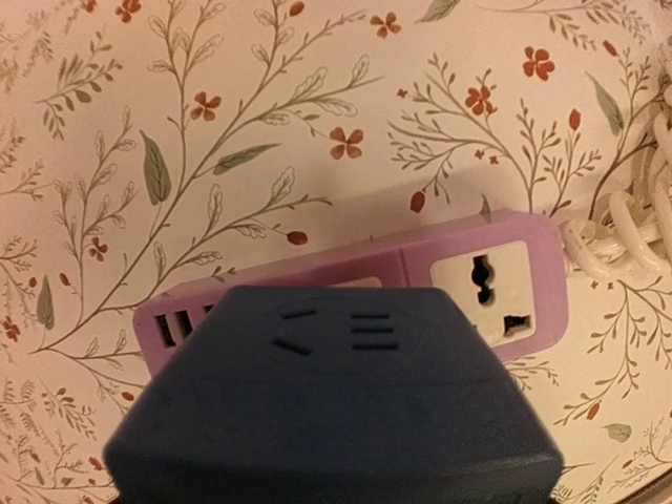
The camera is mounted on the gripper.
Q1. Roughly how much farther back than the spot at pixel (193, 308) is the spot at pixel (445, 110)?
A1. 0.022 metres.

Q2. Roughly how much farther back than the spot at pixel (345, 256) is the spot at pixel (224, 51)?
A2. 0.021 metres.

Q3. From where this photo was taken, how far away is the spot at pixel (534, 147)?
A3. 0.130 metres.

Q4. Give the depth of the spot at pixel (227, 242) relative to the camera.
A4. 0.145 metres.

Q5. Tell me how far into the scene the spot at pixel (487, 105) sits, measured from the camera.
A5. 0.129 metres.

